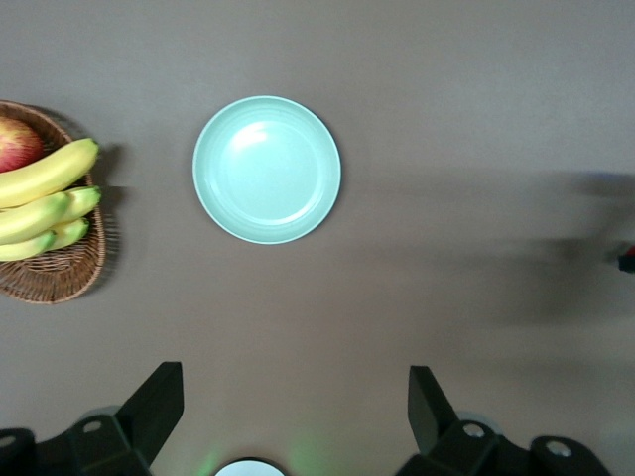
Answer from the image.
Question: How far is the plate at pixel column 268, row 168 displaced sideways from the gripper fingers?
Answer: left 0.06 metres

Question: How far does the hand have to reach forward to get level with the plate at pixel column 268, row 168?
Answer: 0.38 metres

Question: wrist camera vertical offset from the gripper axis to the plate at pixel column 268, row 168
Answer: up 0.13 metres

